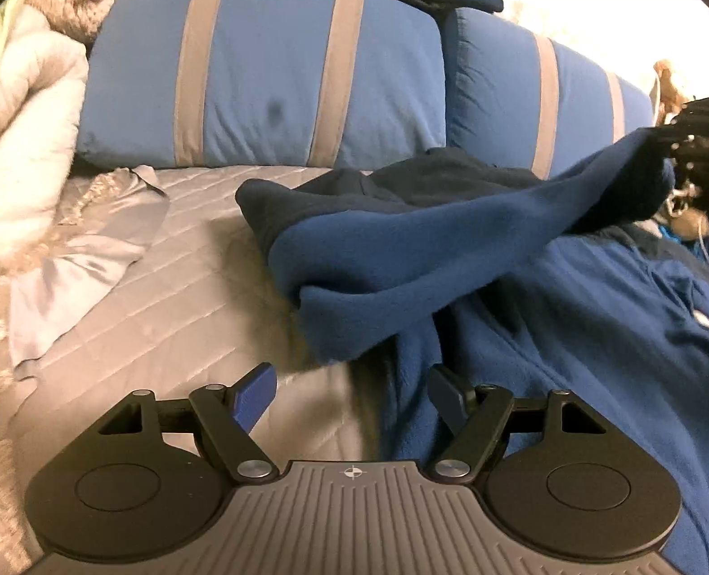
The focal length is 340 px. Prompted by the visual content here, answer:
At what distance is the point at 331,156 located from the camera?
0.445 m

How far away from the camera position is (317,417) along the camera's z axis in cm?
17.1

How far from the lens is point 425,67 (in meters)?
0.412

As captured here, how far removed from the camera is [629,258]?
0.341 m

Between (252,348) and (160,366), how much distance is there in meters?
0.062

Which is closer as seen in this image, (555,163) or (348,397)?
(348,397)

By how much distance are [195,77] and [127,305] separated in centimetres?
30.6

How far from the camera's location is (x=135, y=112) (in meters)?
0.313

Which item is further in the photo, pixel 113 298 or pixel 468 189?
pixel 468 189

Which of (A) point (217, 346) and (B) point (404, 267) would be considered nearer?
(B) point (404, 267)

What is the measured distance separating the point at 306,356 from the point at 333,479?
0.149m

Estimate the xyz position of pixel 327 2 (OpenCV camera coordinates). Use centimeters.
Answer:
(-3.9, -40.4, 33.7)

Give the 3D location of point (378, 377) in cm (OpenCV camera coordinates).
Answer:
(1.4, 5.4, 19.4)

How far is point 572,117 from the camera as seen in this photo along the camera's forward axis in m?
0.446

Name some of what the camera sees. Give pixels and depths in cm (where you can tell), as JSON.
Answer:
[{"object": "quilted grey bedspread", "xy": [194, 281], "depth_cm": 24.5}, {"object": "crumpled pale blanket", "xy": [32, 142]}, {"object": "blue fleece garment", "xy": [581, 335]}]

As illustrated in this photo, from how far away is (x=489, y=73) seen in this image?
422mm

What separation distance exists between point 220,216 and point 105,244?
129 mm

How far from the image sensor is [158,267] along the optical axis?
0.253 m
